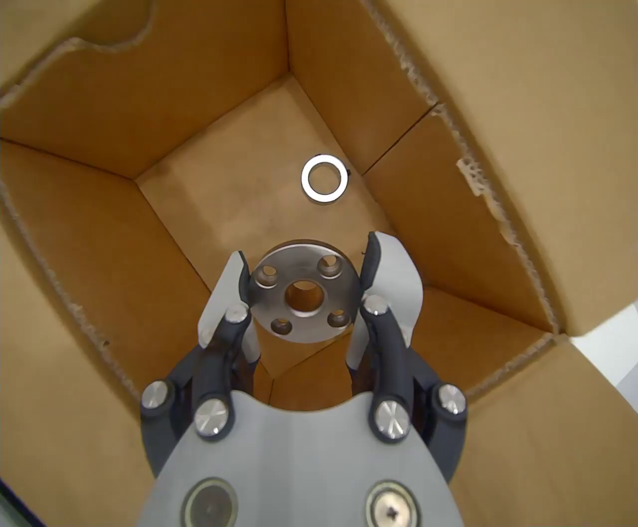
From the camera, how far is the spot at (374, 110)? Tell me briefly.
Somewhere near 165 millimetres.
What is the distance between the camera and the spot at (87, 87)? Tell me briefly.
Maybe 143 millimetres.
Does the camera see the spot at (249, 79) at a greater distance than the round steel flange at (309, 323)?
Yes.
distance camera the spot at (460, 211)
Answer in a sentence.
The spot at (460, 211) sits about 153 millimetres away.
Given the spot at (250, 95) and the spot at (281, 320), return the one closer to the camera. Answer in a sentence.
The spot at (281, 320) is nearer.
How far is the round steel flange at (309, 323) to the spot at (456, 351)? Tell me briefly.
About 126 millimetres, straight-line.
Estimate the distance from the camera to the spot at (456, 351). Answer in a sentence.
The depth is 171 millimetres.
